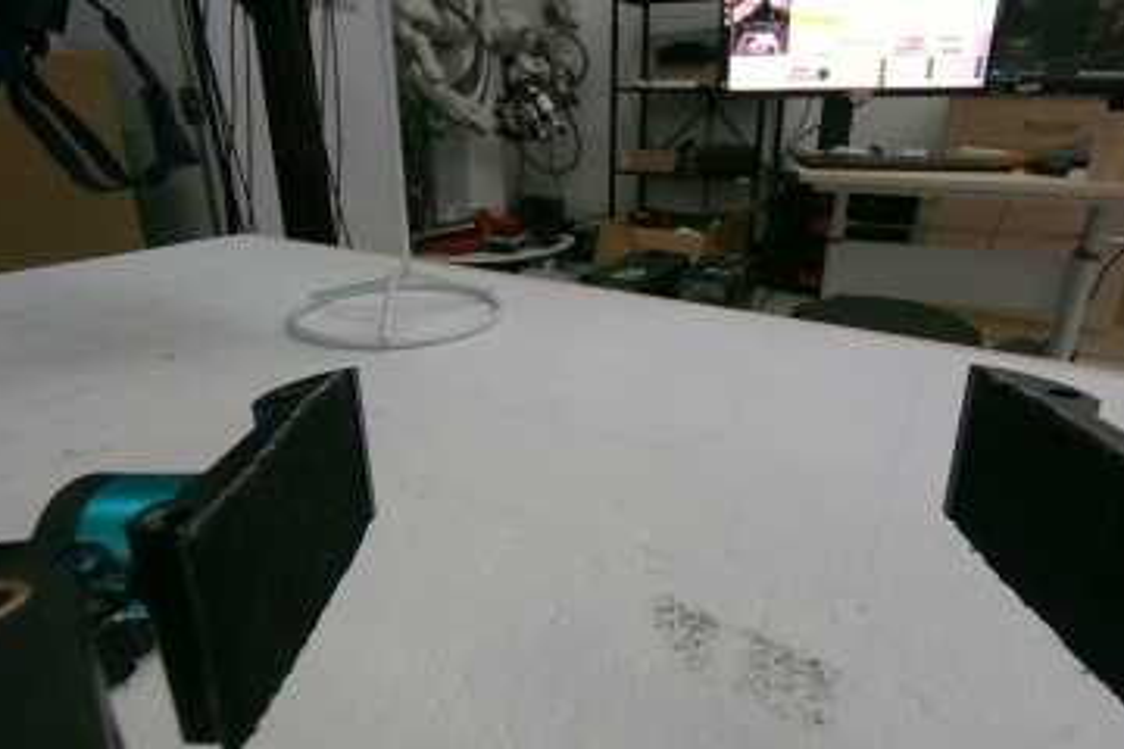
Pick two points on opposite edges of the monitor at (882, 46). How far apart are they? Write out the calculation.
Actual size ≈ 58.1 cm
Edge pixels: (725, 46), (988, 46)
Size in pixels = 988 − 725 = 263 px
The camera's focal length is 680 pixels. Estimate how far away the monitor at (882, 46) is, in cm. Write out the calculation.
Depth = focal length × actual size ÷ size in pixels = 680 × 58.1 ÷ 263 = 150.2 cm
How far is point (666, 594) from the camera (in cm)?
20.1
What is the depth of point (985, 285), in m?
1.750
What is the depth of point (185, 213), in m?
2.202
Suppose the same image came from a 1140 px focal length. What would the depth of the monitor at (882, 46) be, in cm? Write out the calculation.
Depth = focal length × actual size ÷ size in pixels = 1140 × 58.1 ÷ 263 = 251.8 cm
